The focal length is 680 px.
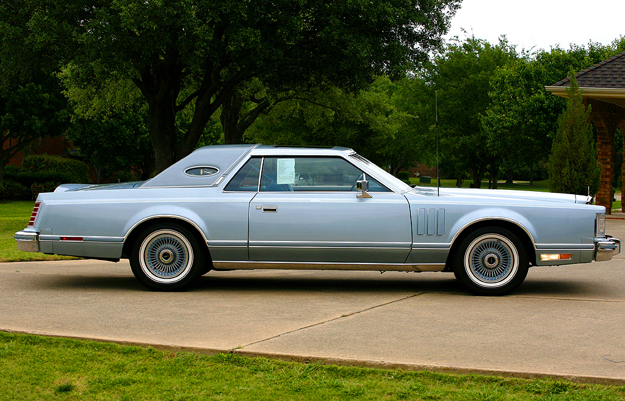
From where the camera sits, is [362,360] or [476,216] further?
[476,216]

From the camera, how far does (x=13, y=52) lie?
712 inches

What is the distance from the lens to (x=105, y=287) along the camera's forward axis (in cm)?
784

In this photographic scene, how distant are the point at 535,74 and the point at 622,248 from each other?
74.5ft

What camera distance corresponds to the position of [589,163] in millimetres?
18188

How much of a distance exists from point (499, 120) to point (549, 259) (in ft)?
97.0

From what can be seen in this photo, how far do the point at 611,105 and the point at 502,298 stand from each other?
18.8 m

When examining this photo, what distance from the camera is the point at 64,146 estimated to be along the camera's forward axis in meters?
54.6

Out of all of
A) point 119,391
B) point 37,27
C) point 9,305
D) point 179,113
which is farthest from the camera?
point 179,113

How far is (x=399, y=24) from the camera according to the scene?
64.2 feet

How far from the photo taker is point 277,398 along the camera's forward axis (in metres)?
3.94

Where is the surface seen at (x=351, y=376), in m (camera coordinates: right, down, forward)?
(0.25, 1.12, 4.31)

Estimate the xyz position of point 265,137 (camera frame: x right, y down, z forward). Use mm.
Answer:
(-2821, -3835, 40969)

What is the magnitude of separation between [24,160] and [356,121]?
780 inches

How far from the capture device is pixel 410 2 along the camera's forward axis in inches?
741

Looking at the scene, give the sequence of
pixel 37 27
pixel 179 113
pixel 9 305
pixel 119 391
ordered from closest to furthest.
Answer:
pixel 119 391 → pixel 9 305 → pixel 37 27 → pixel 179 113

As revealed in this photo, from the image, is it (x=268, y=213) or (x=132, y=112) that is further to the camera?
(x=132, y=112)

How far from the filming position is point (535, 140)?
111ft

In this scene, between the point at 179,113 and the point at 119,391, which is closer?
the point at 119,391

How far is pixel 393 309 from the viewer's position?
21.0 ft

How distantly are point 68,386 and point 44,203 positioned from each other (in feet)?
13.2

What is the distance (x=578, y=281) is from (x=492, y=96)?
3035 cm

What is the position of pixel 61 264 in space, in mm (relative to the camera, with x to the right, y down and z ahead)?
(-3822, 975, 10320)
